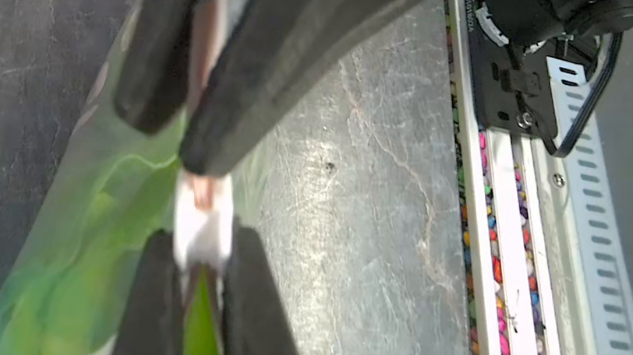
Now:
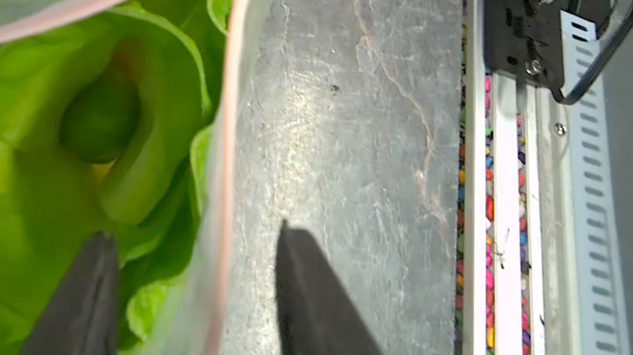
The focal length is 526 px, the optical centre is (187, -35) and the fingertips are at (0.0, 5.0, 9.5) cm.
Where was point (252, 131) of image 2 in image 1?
[252, 221]
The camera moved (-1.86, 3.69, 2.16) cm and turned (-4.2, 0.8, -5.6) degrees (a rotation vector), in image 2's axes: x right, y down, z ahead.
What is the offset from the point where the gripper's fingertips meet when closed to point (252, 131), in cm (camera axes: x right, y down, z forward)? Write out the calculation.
Match in image 1: (252, 221)
Lens distortion: small, but non-square pixels can throw off triangulation
Estimated depth ≈ 35.2 cm
Right of the camera ≈ 4.3 cm
Down from the camera ≈ 10.4 cm
Offset = (right, down, depth) - fingertips = (4.3, 10.4, 35.2) - (0.0, 5.0, 9.5) = (4.3, 5.4, 25.7) cm
Between the fingers? no
